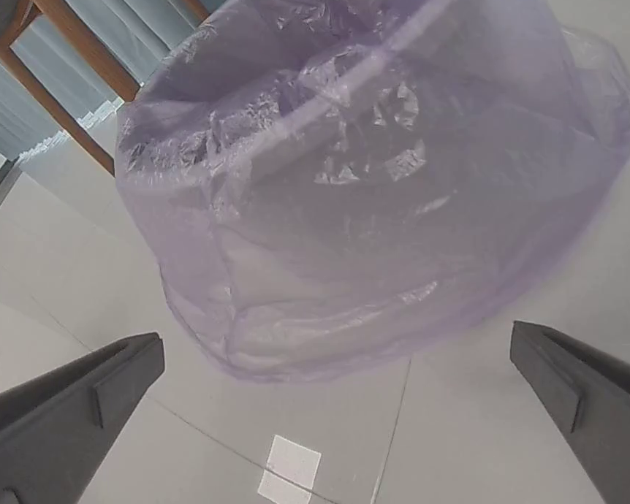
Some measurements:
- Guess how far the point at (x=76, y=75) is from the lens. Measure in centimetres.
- Roughly 122.6 cm.
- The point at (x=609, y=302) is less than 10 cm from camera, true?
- nope
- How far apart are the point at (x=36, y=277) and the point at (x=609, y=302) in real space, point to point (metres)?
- That's roughly 1.198 m.
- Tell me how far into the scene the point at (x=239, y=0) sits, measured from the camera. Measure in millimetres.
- Maybe 251 mm.
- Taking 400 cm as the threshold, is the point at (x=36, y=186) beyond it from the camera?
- nope
